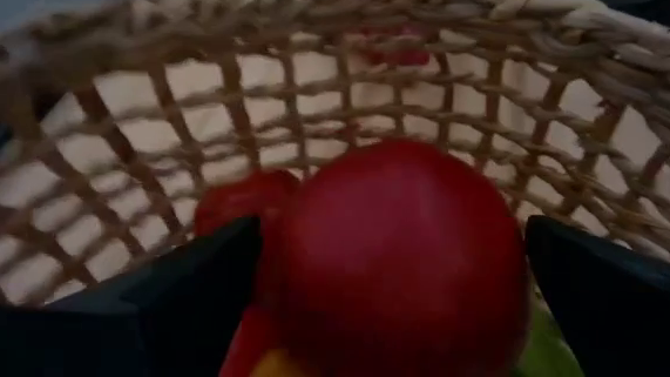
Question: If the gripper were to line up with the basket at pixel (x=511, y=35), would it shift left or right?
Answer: Right

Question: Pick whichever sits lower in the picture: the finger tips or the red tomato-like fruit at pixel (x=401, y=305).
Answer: The red tomato-like fruit at pixel (x=401, y=305)

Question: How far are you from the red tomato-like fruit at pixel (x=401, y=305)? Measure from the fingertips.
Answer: 3.5 centimeters

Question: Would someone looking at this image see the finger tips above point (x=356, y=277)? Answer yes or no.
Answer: Yes

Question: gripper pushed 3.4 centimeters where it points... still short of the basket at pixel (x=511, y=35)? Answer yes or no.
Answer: Yes

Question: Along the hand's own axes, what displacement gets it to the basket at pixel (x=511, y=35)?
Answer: Right 4.1 centimeters, up 5.4 centimeters, forward 4.7 centimeters

